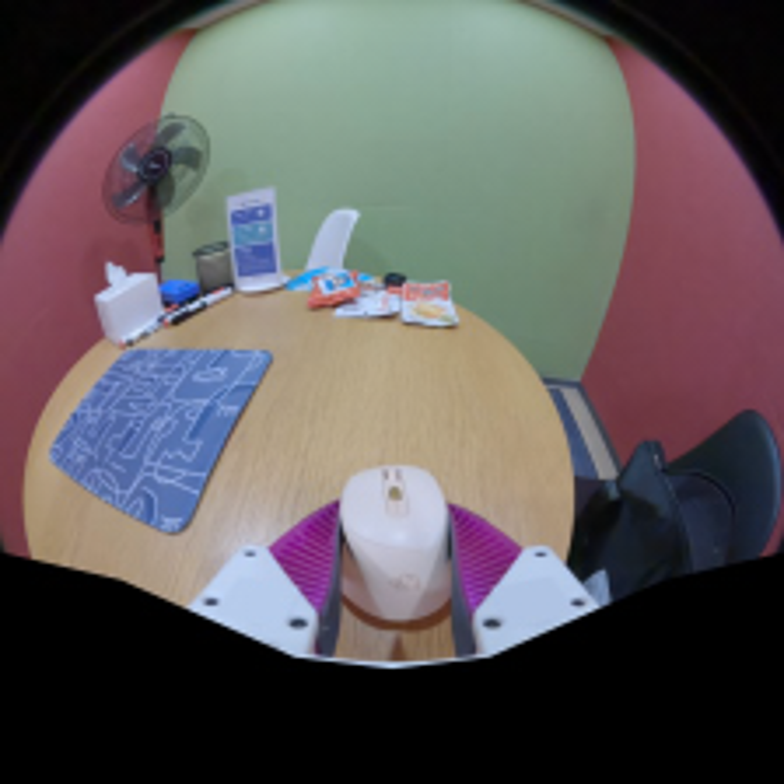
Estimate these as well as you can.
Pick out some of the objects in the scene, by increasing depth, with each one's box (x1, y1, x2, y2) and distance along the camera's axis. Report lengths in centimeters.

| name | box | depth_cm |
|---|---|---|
| blue sign stand | [228, 189, 287, 294] | 46.6 |
| snack packet | [308, 270, 360, 308] | 47.1 |
| snack packet | [336, 290, 399, 318] | 47.2 |
| snack packet | [402, 280, 458, 326] | 48.8 |
| snack packet | [287, 266, 374, 290] | 56.0 |
| white chair | [308, 210, 360, 270] | 88.9 |

